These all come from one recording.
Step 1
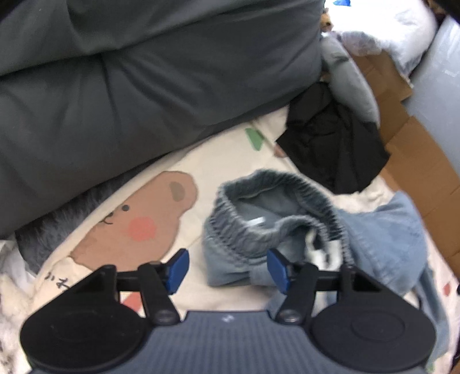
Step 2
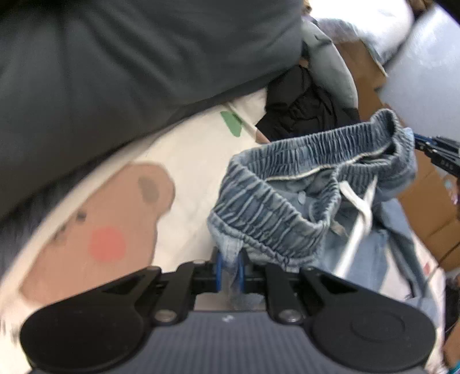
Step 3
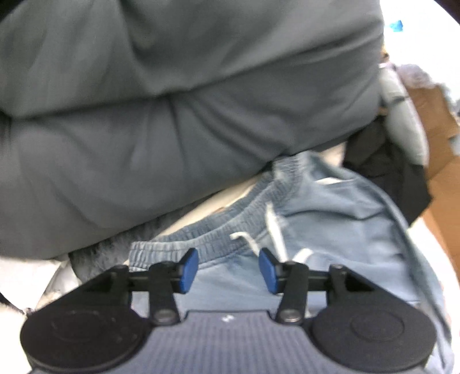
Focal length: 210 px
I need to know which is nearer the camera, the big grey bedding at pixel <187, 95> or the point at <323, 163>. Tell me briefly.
The big grey bedding at pixel <187, 95> is nearer.
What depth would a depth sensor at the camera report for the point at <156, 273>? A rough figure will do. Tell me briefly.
Approximately 9 centimetres.
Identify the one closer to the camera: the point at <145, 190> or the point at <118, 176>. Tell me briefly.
I'd say the point at <118, 176>.
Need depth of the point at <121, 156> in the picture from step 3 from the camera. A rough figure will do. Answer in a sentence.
The camera is 17 centimetres from the point at <121, 156> in the picture from step 3.
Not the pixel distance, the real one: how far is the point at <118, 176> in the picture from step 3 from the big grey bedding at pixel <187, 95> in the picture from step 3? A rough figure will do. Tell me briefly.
Roughly 10 centimetres.
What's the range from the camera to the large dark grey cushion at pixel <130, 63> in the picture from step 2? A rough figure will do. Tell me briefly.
It's roughly 16 centimetres from the lens.
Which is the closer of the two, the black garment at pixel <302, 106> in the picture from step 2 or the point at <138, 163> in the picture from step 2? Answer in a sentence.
Pretty sure it's the point at <138, 163> in the picture from step 2.
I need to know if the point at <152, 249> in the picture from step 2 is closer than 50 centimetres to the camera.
yes
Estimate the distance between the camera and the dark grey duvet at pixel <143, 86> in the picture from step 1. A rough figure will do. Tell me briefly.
It's about 20 centimetres away.
